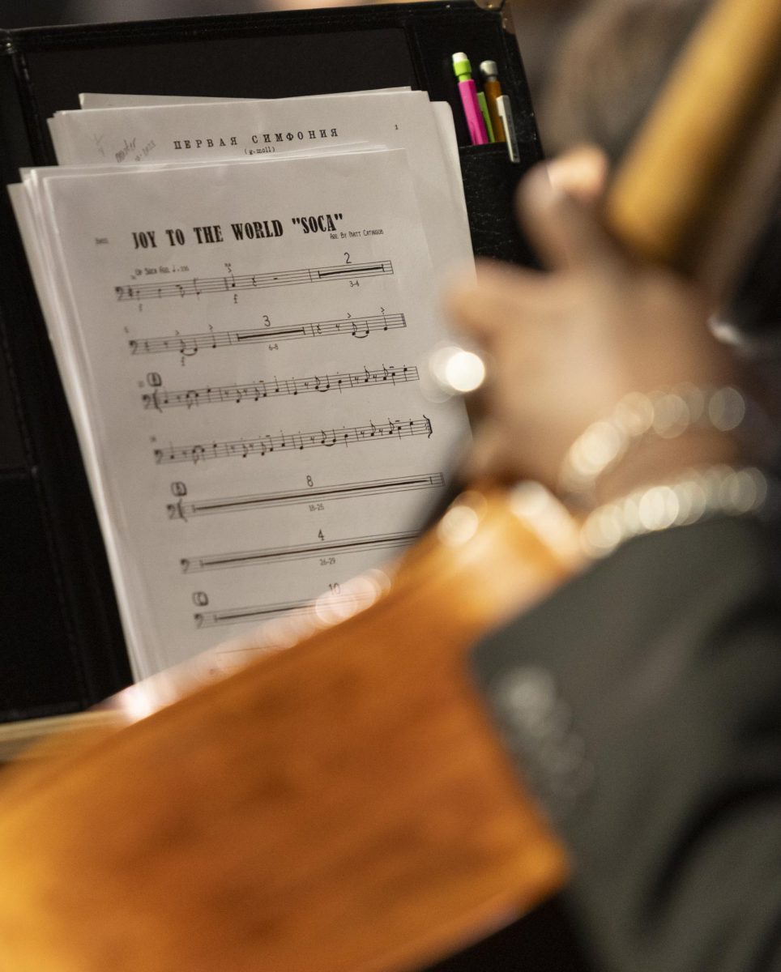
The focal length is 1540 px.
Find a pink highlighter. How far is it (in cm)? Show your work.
Pixel: (470, 99)
Edge pixels: (459, 53), (480, 144)
Apparent size = sqrt((480 - 459)^2 + (144 - 53)^2) = 93 px
Real size ≈ 5.3 cm
Distance from the camera = focal length * real size / apparent size = 1540 * 5.3 / 93 = 87.8 cm
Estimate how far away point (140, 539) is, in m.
0.772
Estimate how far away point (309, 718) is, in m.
0.570
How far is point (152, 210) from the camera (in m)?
0.796
